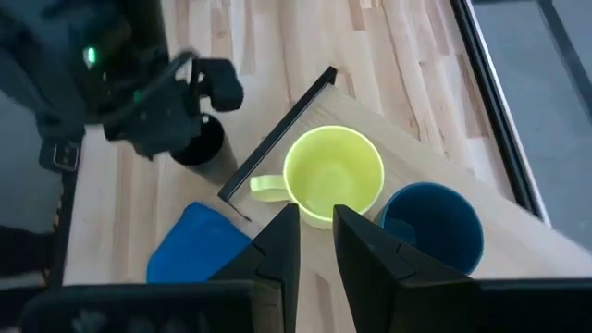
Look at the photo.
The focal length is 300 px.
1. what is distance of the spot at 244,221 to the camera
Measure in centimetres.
I'd estimate 48.5 centimetres.
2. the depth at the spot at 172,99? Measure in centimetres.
26.0 centimetres or so.
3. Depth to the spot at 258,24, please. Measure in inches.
I'd estimate 23.9 inches.
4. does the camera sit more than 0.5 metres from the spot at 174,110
No.
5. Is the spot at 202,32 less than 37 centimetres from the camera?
No.
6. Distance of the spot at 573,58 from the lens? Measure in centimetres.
About 158.2 centimetres.
